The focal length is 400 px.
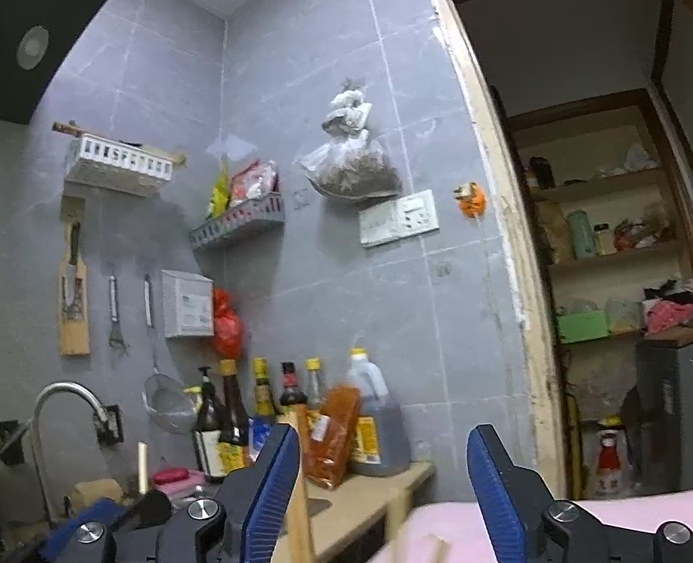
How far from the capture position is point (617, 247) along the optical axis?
1654 millimetres

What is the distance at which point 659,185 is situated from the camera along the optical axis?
156.7 centimetres

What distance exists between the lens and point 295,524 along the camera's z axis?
0.167 metres

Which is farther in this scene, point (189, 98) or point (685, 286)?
point (685, 286)

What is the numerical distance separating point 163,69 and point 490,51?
154.0 cm

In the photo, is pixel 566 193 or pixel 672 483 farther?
pixel 566 193

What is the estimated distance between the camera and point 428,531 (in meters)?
0.414

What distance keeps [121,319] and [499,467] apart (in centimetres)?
91.0

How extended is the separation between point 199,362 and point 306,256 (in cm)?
38.3

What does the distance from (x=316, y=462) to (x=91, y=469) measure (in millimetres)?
485

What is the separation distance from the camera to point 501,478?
8.5 centimetres

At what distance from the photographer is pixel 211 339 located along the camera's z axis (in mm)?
983

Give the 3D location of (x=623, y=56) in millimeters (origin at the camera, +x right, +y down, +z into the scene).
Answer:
(1404, -1255, 1502)

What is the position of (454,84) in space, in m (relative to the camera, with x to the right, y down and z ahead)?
(0.230, -0.448, 0.804)

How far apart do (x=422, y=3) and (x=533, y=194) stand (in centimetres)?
125.8

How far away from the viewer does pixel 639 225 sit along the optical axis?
160.5 centimetres

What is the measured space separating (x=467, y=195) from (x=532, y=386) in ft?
1.266

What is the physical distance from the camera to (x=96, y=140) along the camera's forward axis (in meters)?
0.703

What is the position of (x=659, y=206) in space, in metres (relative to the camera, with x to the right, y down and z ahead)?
(1.561, -0.437, 1.564)

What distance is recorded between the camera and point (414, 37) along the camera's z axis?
34.21 inches

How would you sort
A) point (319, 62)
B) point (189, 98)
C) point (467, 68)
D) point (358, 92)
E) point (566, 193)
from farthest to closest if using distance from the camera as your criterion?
point (566, 193) > point (189, 98) > point (319, 62) > point (358, 92) > point (467, 68)

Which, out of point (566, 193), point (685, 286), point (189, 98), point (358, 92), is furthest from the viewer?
point (566, 193)

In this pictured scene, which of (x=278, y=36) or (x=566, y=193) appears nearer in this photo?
(x=278, y=36)
